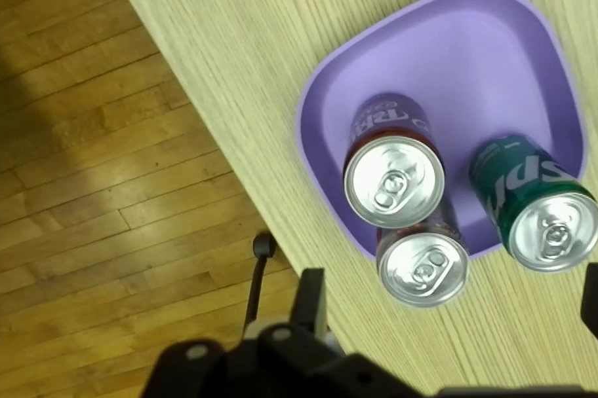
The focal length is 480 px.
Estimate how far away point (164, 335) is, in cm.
143.1
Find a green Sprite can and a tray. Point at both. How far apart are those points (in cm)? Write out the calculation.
Green Sprite can: at (542, 210), depth ≈ 26.6 cm
Tray: at (463, 54), depth ≈ 33.0 cm
Gap in the image plane ≈ 11.5 cm
Depth gap = 33.0 - 26.6 = 6.4 cm
Total distance = sqrt(gap in the image plane^2 + depth gap^2) = sqrt(11.5^2 + 6.4^2) = 13.2 cm
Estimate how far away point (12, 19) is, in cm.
102.7
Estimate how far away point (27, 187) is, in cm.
121.6
